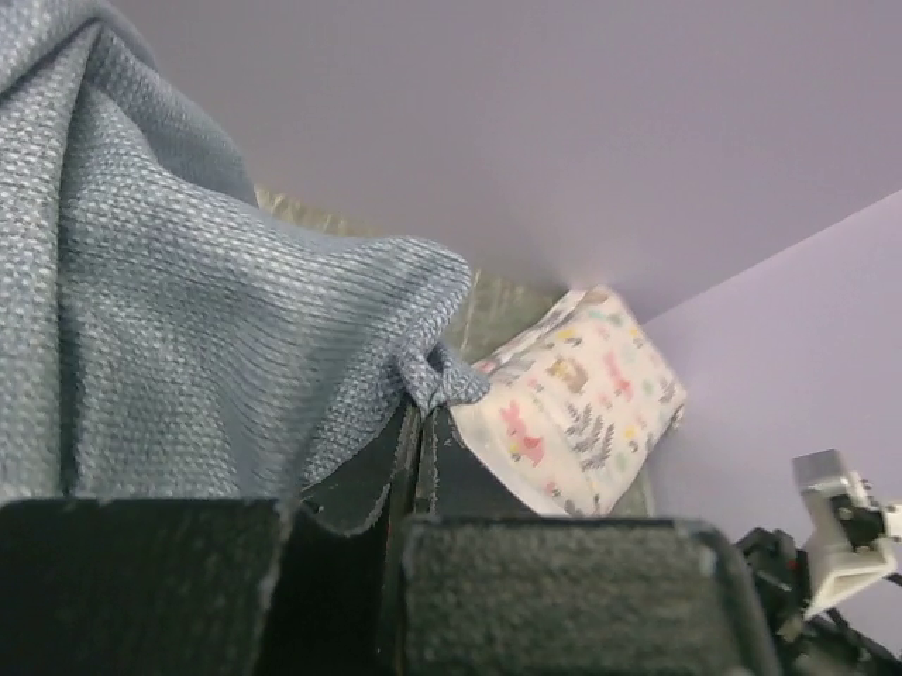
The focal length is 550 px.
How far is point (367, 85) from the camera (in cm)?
59.9
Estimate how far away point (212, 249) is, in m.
0.135
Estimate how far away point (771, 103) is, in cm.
64.1
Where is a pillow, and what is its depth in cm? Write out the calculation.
Location: (584, 397)
Endpoints: (516, 338), (630, 483)
Size in the image = √((630 - 516)² + (483 - 338)²) = 184 px
Actual size ≈ 25.6 cm
Distance = focal length × actual size / size in the image = 550 × 25.6 / 184 = 76.5 cm
